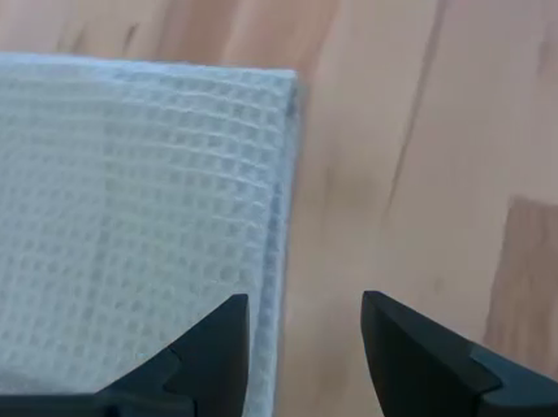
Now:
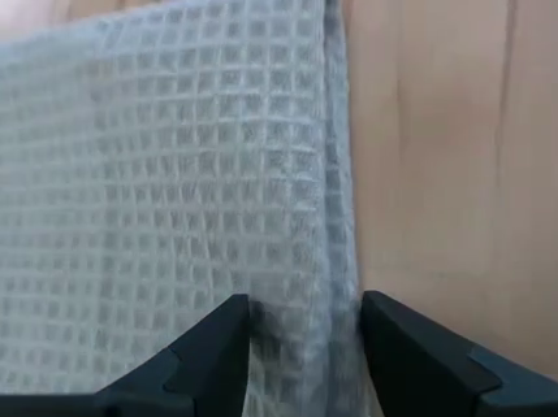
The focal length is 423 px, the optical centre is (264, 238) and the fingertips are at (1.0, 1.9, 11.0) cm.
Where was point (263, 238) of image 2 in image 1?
[220, 259]
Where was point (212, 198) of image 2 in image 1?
[188, 224]
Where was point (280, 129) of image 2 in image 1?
[244, 187]
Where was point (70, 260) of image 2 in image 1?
[64, 247]
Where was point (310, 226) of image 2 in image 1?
[254, 258]
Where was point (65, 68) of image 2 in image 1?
[84, 99]
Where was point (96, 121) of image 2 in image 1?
[105, 147]
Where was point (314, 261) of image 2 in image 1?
[253, 281]
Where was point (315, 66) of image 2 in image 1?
[275, 149]
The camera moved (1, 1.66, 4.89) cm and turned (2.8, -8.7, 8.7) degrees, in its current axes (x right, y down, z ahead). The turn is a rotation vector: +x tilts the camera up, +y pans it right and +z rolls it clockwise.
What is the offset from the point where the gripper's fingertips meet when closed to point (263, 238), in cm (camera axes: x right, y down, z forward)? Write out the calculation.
Same point in image 1: (220, 259)
Lens distortion: small
Corrected for the turn = (220, 259) rotated by (-2.8, 8.7, -8.7) degrees = (289, 281)
Shift in y = 281 - 238 = 43 px
Pixels from centre = 281 - 238 = 43 px
Depth = (focal length * move down - pixels from centre * move ahead) / shift = (423 * 1.66 - 43 * 4.89) / 43 = (702.18 - 210.27) / 43 = 491.91 / 43 = 11.4 cm
Right of the camera = (x - centre x) * depth / focal length = (263 - 264) * 11.4 / 423 = 0.0 cm
Down from the camera = (y - centre y) * depth / focal length = (238 - 238) * 11.4 / 423 = 0.0 cm
Offset = (right, down, depth) - fingertips = (0.0, 0.0, 11.4) - (1.0, 1.9, 11.0) = (-1.0, -1.9, 0.4) cm
Between the fingers? maybe
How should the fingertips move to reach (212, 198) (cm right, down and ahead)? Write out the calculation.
Same point in image 1: (188, 224)
Lens distortion: small
Corrected for the turn = (188, 224) rotated by (-2.8, 8.7, -8.7) degrees = (253, 251)
Shift in y = 251 - 198 = 53 px
Pixels from centre = 251 - 238 = 13 px
Depth = (focal length * move down - pixels from centre * move ahead) / shift = (423 * 1.66 - 13 * 4.89) / 53 = (702.18 - 63.57) / 53 = 638.61 / 53 = 12.0 cm
Right of the camera = (x - centre x) * depth / focal length = (212 - 264) * 12.0 / 423 = -1.5 cm
Down from the camera = (y - centre y) * depth / focal length = (198 - 238) * 12.0 / 423 = -1.1 cm
Offset = (right, down, depth) - fingertips = (-1.5, -1.1, 12.0) - (1.0, 1.9, 11.0) = (-2.5, -3.0, 1.0) cm
Between the fingers? no
